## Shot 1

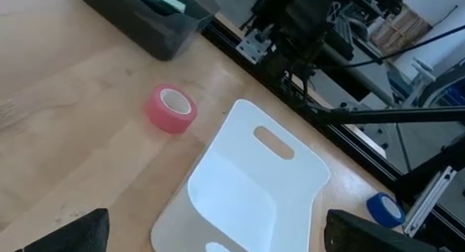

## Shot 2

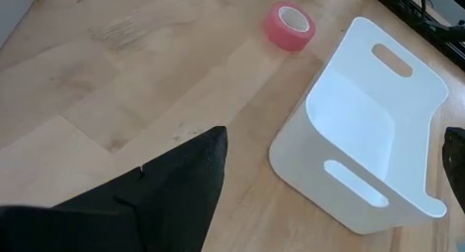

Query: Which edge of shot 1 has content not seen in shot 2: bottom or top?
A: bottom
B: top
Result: B
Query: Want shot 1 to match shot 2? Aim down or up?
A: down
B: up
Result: A
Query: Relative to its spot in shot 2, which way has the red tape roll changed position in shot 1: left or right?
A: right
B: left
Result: B
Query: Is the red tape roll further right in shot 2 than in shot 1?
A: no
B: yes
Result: B
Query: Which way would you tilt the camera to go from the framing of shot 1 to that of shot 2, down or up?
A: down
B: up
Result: A
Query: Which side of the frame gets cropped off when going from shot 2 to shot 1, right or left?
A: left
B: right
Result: A
